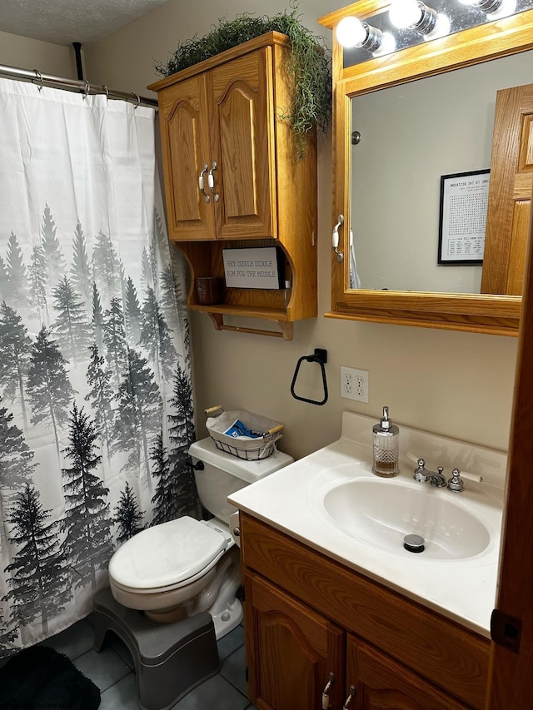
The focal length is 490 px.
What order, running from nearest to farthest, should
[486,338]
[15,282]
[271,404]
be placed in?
[486,338]
[15,282]
[271,404]

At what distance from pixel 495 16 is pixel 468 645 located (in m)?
1.26

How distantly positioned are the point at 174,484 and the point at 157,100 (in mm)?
1541

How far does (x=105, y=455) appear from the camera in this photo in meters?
1.85

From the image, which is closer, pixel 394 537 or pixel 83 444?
pixel 394 537

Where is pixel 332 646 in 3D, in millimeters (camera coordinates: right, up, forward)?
(158, -698, 1169)

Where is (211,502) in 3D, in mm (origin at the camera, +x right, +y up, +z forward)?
(-225, -598, 1982)

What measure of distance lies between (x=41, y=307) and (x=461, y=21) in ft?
4.65

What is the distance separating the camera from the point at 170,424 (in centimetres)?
206

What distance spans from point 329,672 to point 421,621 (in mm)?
382

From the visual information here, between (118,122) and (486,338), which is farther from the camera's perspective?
(118,122)

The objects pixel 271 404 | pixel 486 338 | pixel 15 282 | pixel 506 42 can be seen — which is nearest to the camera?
pixel 506 42

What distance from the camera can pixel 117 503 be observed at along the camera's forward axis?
1920 millimetres

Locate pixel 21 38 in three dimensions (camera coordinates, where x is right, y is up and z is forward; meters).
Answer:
(-1.11, 1.44, 2.22)

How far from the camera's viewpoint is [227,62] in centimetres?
148

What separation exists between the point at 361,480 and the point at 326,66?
3.99 ft

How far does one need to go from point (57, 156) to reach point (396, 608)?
5.31 ft

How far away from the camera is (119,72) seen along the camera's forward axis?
7.36ft

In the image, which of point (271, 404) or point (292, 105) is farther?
point (271, 404)

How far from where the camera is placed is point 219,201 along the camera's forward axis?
5.30ft

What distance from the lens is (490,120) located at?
1.10m

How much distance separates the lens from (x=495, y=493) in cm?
129

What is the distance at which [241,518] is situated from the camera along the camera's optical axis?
1352 millimetres
